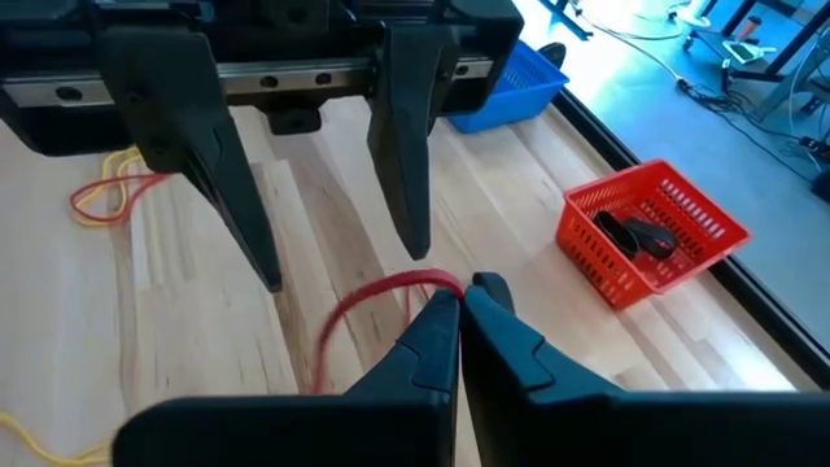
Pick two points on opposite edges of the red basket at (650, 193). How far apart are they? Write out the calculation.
Physical span ≈ 11.8 cm
Edges: (617, 173), (677, 282)
Span in pixels = sqrt((677 - 617)^2 + (282 - 173)^2) = 124 px
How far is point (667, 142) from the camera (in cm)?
223.5
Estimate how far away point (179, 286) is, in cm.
30.2
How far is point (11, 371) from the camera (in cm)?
24.8
